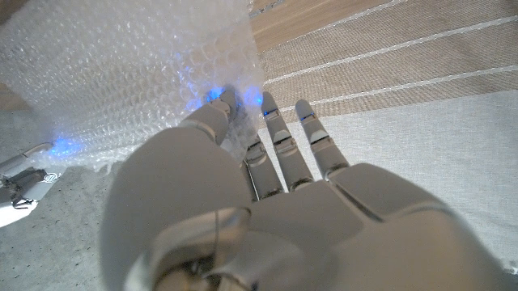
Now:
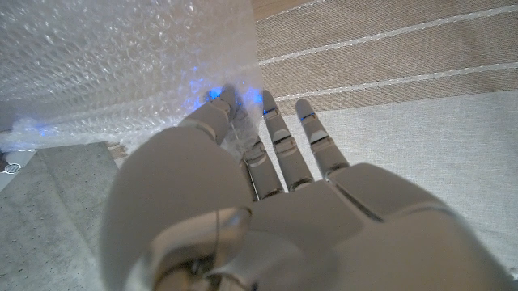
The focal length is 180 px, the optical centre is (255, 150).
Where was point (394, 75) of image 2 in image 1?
[399, 82]
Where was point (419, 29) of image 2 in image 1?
[418, 43]
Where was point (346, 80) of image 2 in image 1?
[356, 88]
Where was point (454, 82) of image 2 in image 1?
[454, 86]
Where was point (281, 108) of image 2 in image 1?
hidden
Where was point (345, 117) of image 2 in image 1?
[357, 120]
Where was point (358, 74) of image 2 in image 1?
[366, 82]
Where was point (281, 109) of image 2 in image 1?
hidden
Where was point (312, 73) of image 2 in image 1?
[326, 83]
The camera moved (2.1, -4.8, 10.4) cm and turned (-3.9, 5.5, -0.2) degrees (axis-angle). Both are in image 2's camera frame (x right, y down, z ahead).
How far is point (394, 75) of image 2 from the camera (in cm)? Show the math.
In image 1: (399, 82)
Lens distortion: small, but non-square pixels can throw off triangulation
Depth ≈ 48.0 cm
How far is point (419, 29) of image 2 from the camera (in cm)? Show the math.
In image 1: (418, 43)
Lens distortion: small, but non-square pixels can throw off triangulation
Depth ≈ 43.4 cm
